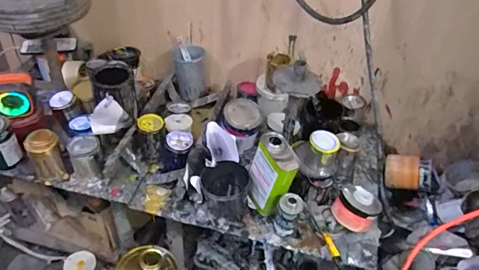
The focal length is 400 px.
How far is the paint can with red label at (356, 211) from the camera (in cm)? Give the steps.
Edges: (339, 193), (375, 220)
Physical size ≈ 10.9 cm
Apparent size = sqrt((375 - 339)^2 + (220 - 193)^2) = 45 px
Distance = focal length * physical size / apparent size = 400 * 10.9 / 45 = 96.9 cm
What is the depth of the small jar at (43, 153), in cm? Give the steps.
Edges: (36, 129), (53, 183)
Physical size ≈ 14.2 cm
Apparent size = sqrt((53 - 36)^2 + (183 - 129)^2) = 57 px
Distance = focal length * physical size / apparent size = 400 * 14.2 / 57 = 99.6 cm
